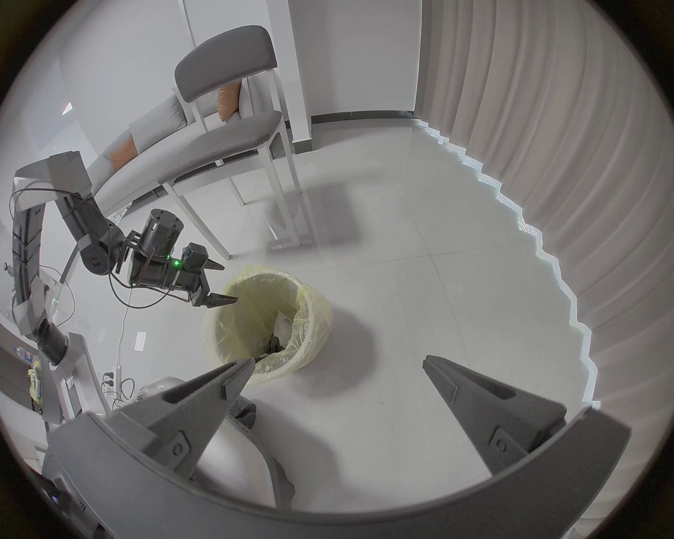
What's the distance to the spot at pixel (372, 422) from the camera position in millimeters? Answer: 407 mm
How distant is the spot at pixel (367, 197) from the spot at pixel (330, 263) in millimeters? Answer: 423 mm
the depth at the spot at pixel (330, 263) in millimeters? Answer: 679 mm
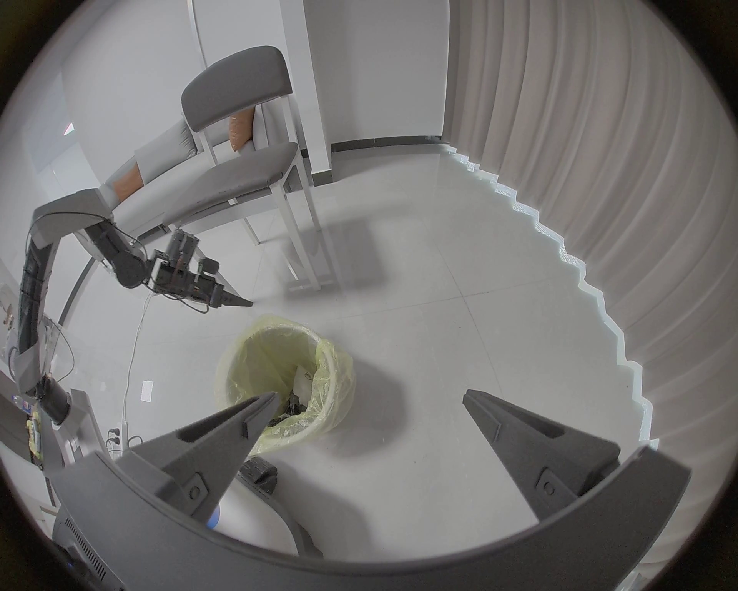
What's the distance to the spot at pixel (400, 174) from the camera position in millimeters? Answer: 1268 mm
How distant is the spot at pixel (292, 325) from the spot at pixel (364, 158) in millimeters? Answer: 1658 mm
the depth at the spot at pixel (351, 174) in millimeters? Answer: 1314 mm
